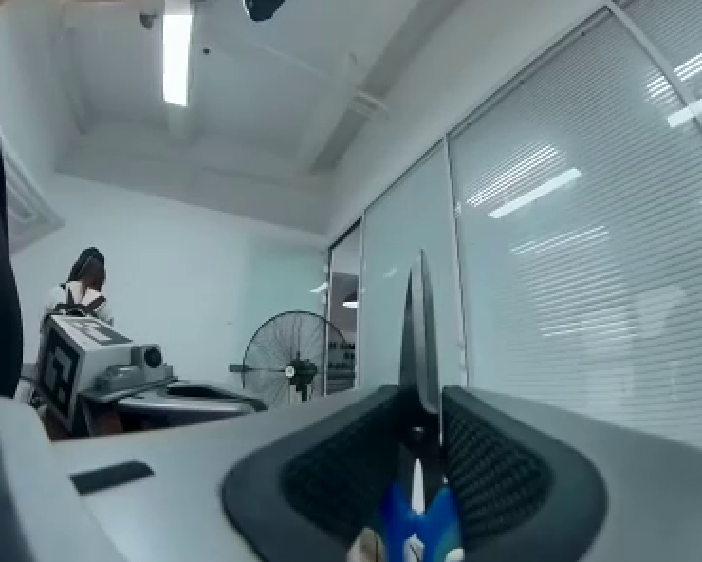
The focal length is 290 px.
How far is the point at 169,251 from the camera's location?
2698mm

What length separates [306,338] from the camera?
1953mm

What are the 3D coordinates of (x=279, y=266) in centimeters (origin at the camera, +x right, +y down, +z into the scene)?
(-75.4, -14.4, 306.2)

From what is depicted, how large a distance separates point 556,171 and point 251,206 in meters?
3.009

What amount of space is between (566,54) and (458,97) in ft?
2.327

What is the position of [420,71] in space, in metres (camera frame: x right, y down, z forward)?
(0.489, -1.682, 1.877)

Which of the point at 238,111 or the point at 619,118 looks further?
the point at 238,111

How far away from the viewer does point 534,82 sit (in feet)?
3.112

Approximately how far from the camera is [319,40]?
77.71 inches

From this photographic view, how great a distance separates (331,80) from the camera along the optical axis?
2.282m

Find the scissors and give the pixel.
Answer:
[416,530]

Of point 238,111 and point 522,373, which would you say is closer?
point 522,373

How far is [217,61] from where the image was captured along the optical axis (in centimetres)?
220.6

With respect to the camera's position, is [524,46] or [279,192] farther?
[279,192]

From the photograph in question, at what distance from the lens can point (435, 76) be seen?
1.674 meters

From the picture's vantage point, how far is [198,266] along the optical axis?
9.069 ft

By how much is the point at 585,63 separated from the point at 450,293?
4.024 feet

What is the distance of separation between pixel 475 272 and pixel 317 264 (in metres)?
2.208
